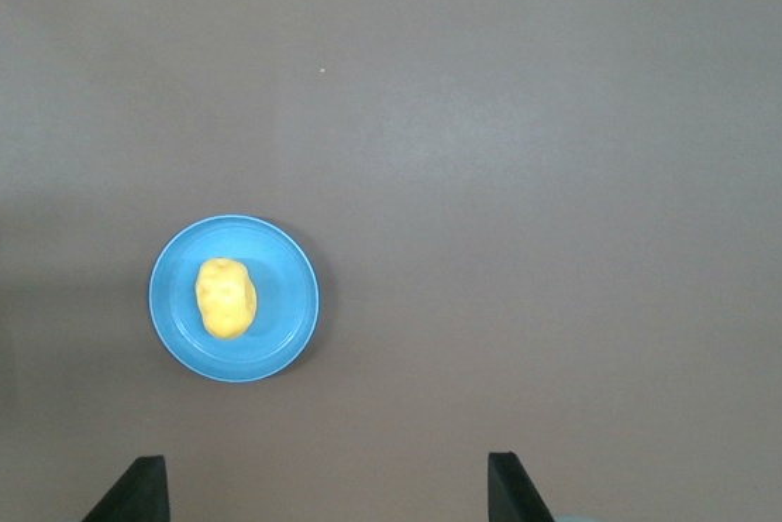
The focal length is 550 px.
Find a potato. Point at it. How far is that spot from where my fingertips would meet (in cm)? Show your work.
Where the fingertips would meet: at (328, 463), depth ≈ 16.4 cm
Potato: at (223, 296), depth ≈ 60.1 cm
Ahead = object depth - fingertip depth = 60.1 - 16.4 = 43.7 cm
Right of the fingertips ≈ -14.4 cm
Down from the fingertips ≈ -2.4 cm
Distance = sqrt(ahead^2 + right^2 + down^2) = sqrt(43.7^2 + (-14.4)^2 + (-2.4)^2) = 46.1 cm
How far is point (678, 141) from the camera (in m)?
0.635
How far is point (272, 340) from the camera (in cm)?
65.6
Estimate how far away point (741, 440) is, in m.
0.680
